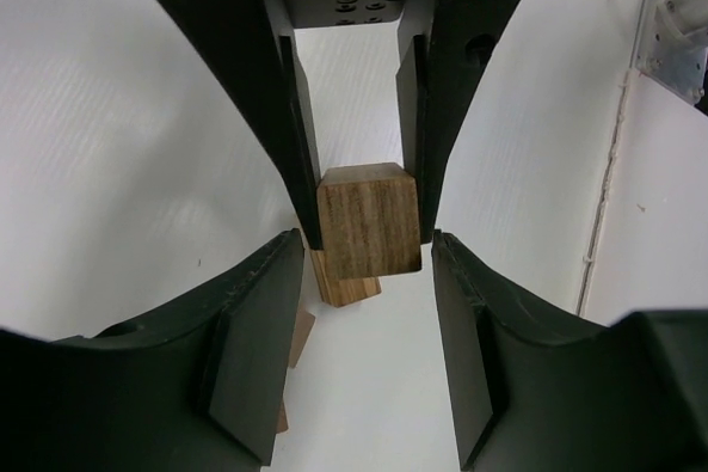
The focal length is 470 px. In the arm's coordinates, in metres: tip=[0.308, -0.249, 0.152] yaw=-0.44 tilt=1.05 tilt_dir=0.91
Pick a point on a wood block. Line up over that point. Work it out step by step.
Wood block: pixel (367, 202)
Where the gripper would land: (365, 243)
Error right in the picture ≈ -0.003 m
Error up in the picture ≈ 0.012 m
Picture right, in the arm's axes = (cos(yaw), sin(yaw)) = (cos(-0.44), sin(-0.44)) = (0.905, -0.426)
Picture up, in the arm's axes = (-sin(yaw), cos(yaw)) = (0.426, 0.905)
Move = error right · picture right + error up · picture up = -0.003 · (0.905, -0.426) + 0.012 · (0.426, 0.905) = (0.002, 0.012) m
New position = tip + move = (0.308, -0.249) + (0.002, 0.012) = (0.310, -0.237) m
Distance to move = √(0.002² + 0.012²) = 0.012 m
Lined up to begin with (within 0.02 m)? 0.012 < 0.02, so yes
